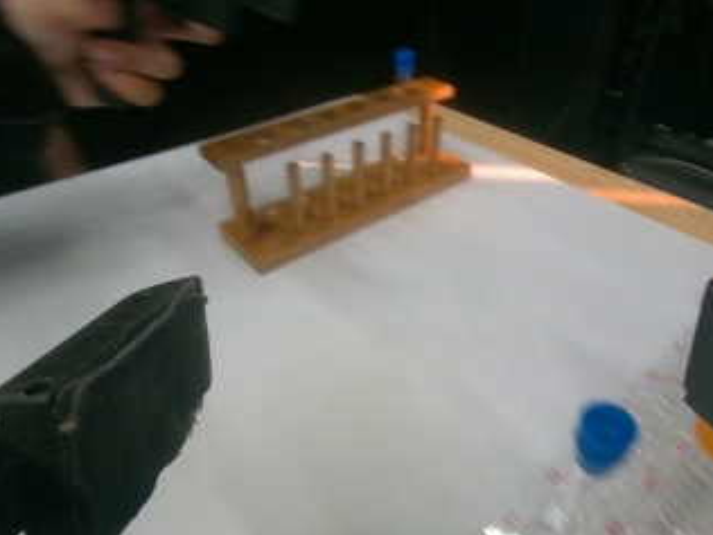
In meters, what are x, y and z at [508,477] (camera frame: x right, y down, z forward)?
(0.078, 0.107, 0.243)

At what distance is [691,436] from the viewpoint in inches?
9.79

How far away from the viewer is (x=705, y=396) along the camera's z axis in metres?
0.080

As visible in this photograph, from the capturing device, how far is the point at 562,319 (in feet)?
1.073

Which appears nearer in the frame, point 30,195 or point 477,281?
point 477,281

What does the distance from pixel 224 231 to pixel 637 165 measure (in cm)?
183.4

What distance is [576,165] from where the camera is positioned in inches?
21.37

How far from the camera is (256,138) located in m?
0.380

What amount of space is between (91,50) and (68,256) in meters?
0.172

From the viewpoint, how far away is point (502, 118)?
1591 millimetres

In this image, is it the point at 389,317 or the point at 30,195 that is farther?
the point at 30,195

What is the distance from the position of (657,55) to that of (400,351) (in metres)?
1.542

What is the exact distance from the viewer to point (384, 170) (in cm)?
42.5

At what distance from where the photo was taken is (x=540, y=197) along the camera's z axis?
45.3 centimetres

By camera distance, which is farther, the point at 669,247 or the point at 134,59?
the point at 669,247

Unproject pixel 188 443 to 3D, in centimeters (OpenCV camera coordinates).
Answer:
(-9.0, 9.5, 27.2)

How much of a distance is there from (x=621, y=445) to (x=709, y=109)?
2245mm
